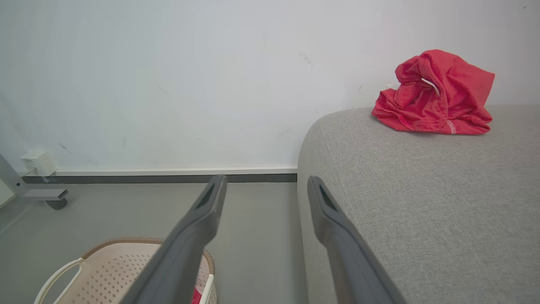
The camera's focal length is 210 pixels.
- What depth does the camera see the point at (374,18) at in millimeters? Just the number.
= 481
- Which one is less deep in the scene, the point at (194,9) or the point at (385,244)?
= point at (385,244)
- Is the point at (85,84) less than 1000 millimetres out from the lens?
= yes
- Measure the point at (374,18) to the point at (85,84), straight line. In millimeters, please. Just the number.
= 846
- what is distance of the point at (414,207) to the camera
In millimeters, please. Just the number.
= 222
